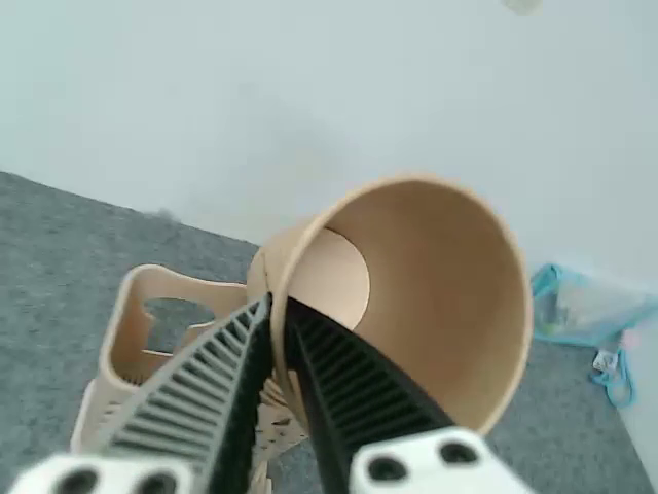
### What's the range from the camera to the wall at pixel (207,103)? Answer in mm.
431 mm.

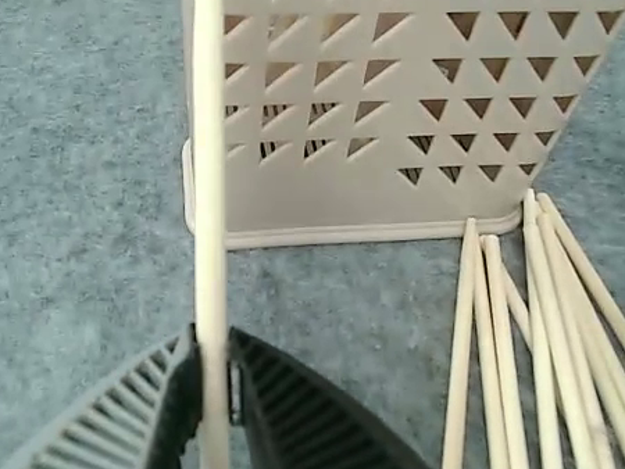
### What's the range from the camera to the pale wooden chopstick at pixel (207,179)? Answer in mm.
122 mm.

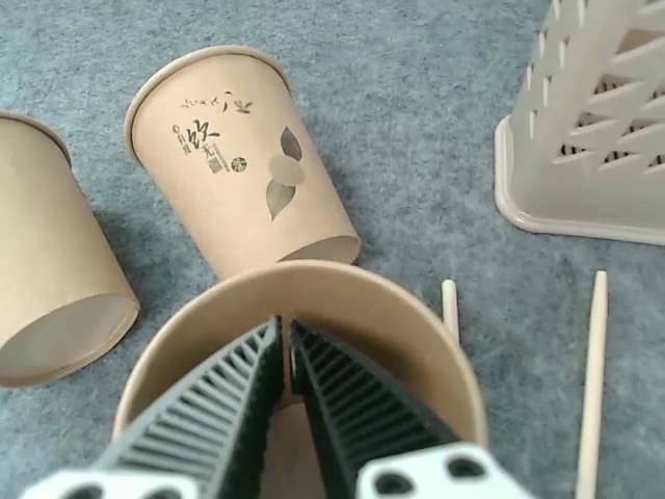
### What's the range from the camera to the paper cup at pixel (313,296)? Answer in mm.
125 mm.

